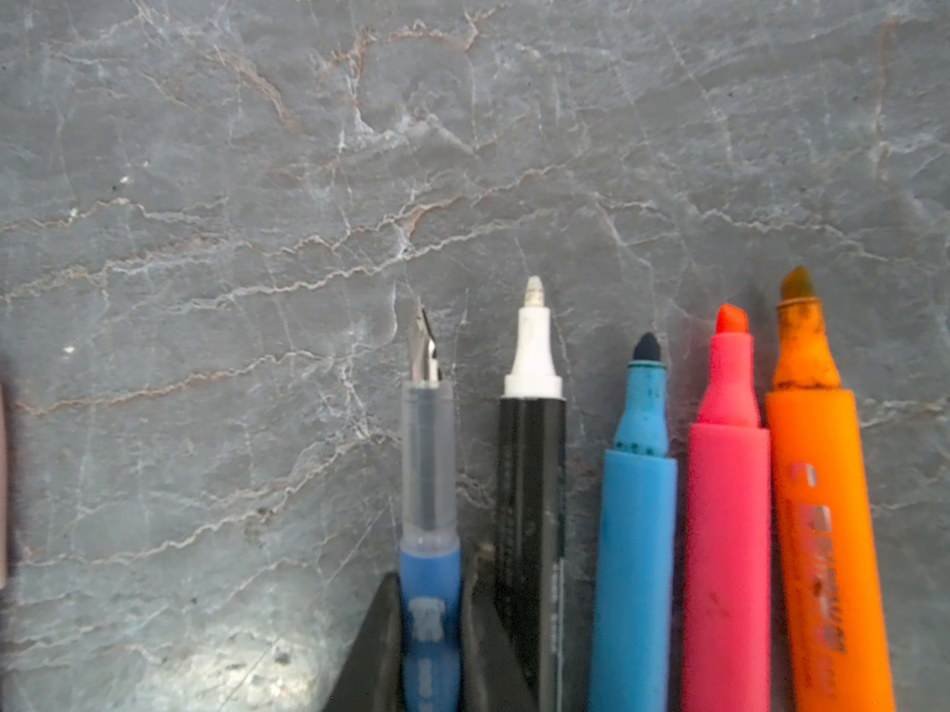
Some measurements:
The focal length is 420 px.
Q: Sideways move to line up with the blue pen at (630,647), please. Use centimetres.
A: 4.1 centimetres to the right.
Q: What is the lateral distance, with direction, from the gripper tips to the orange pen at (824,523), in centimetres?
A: 8.2 centimetres to the right, more or less.
